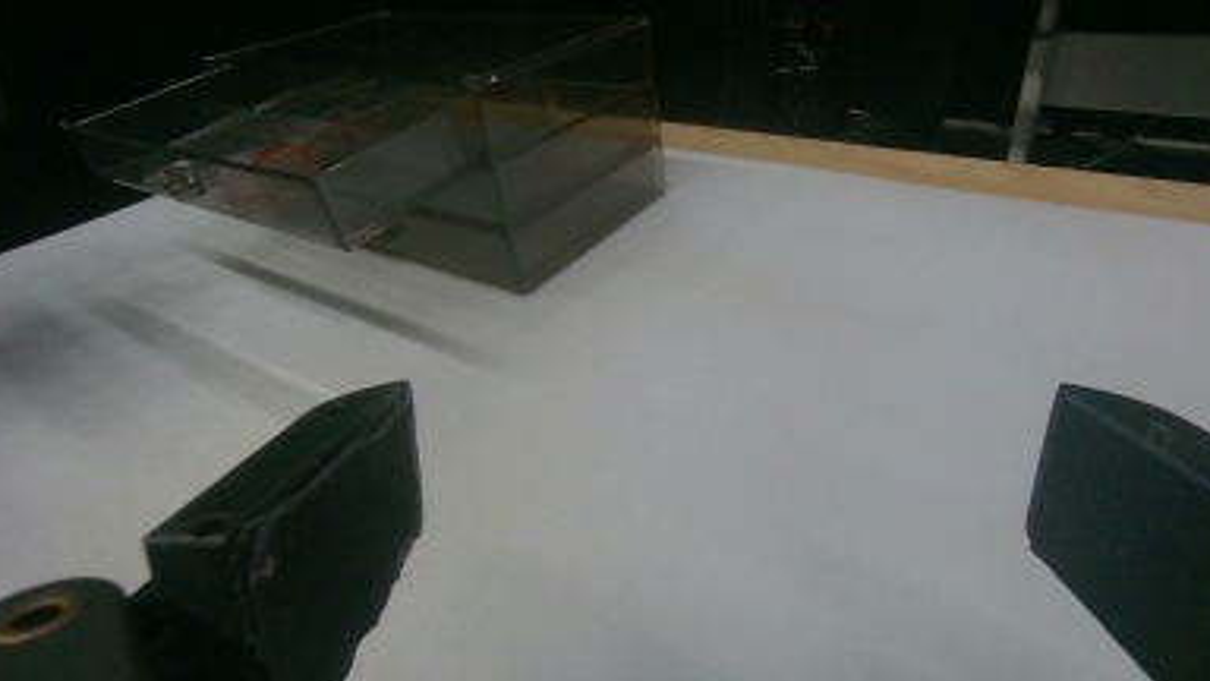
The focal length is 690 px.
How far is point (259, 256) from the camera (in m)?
0.424
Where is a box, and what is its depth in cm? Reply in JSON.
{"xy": [439, 140], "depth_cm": 28.9}
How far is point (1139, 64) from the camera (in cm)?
135.1
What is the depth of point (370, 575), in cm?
7.7
